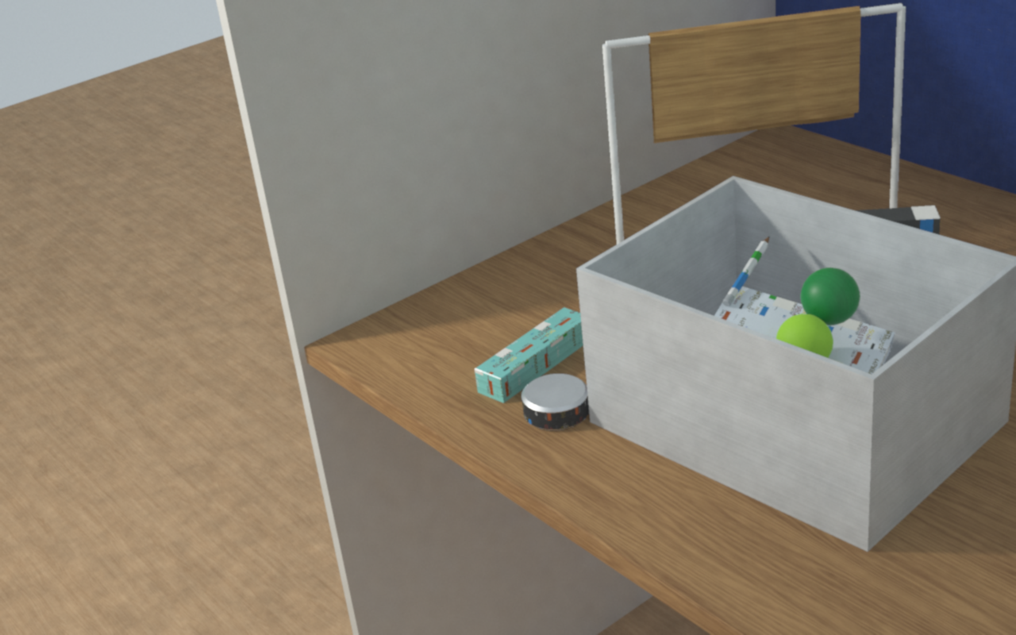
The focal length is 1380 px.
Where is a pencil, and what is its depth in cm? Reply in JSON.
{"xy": [745, 272], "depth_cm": 169.0}
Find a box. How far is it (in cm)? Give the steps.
Pixel: (530, 355)
Endpoints: (519, 338), (543, 373)
Size in the image = √((543 − 519)² + (373 − 338)²) = 42 px
Real size ≈ 5.6 cm
Depth = focal length × real size ÷ size in the image = 1380 × 5.6 ÷ 42 = 184.0 cm
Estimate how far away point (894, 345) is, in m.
1.71
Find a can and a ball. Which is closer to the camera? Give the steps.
Can: at (556, 402), depth ≈ 171.8 cm
Ball: at (830, 295), depth ≈ 155.6 cm
Depths: 155.6 < 171.8
Closer to the camera: ball
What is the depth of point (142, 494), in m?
3.21
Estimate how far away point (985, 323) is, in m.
1.51
